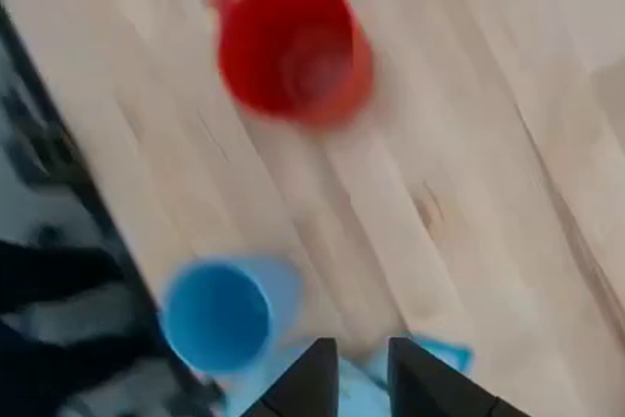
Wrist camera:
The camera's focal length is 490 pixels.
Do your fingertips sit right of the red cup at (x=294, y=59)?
Yep
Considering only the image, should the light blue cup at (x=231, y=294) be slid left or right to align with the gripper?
right
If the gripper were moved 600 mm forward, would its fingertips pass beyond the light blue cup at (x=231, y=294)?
Yep
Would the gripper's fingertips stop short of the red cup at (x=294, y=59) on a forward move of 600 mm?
Nope
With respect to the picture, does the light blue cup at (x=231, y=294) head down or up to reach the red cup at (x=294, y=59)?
up
